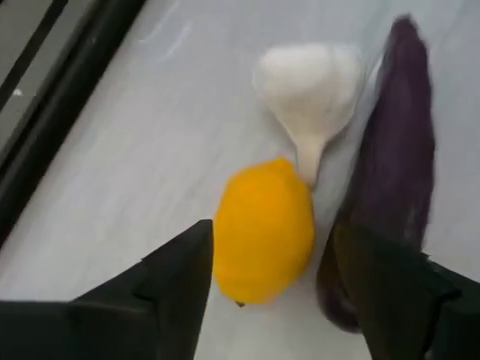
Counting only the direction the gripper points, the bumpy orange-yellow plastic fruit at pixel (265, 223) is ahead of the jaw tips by 20 millimeters.
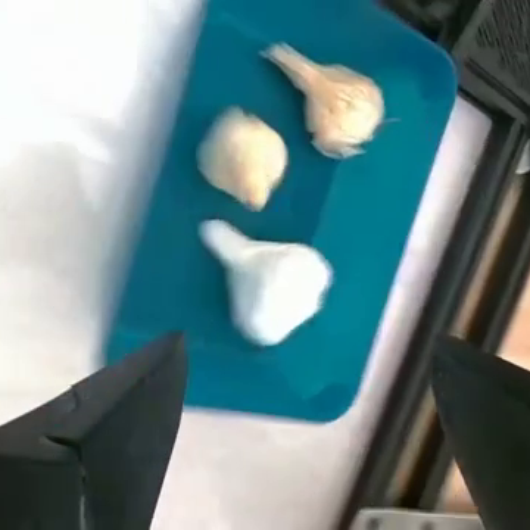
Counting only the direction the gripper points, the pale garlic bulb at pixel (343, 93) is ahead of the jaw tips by 153 millimeters.
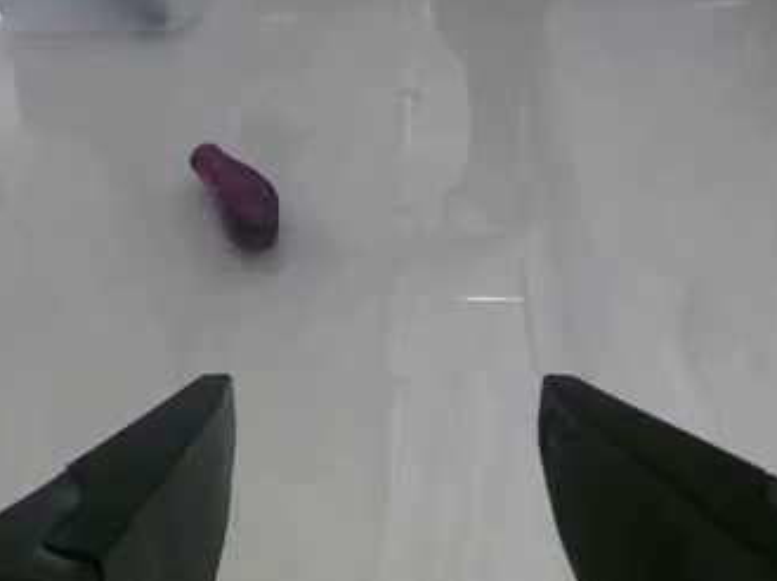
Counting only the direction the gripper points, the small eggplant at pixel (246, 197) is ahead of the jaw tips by 178 millimeters.
